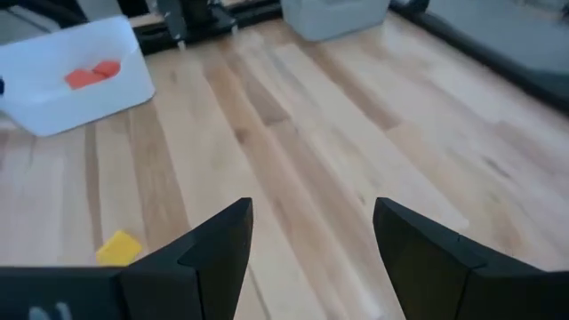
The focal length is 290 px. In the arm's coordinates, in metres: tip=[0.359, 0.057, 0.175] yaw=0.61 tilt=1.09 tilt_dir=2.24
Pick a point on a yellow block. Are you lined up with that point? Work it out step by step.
Yellow block: at (119, 250)
Where the gripper would land, going straight down: below the picture
Error right in the picture ≈ -0.203 m
Error up in the picture ≈ 0.069 m
Picture right, in the arm's axes = (cos(yaw), sin(yaw)) = (cos(0.61), sin(0.61)) = (0.820, 0.573)
Picture up, in the arm's axes = (-sin(yaw), cos(yaw)) = (-0.573, 0.820)
Move = error right · picture right + error up · picture up = -0.203 · (0.820, 0.573) + 0.069 · (-0.573, 0.820) = (-0.206, -0.060) m
Goal = tip + move = (0.359, 0.057) + (-0.206, -0.060) = (0.153, -0.003) m
Length of the move = √((-0.206)² + (-0.060)²) = 0.215 m
Lined up (within 0.02 m)? 0.215 ≥ 0.02, so no
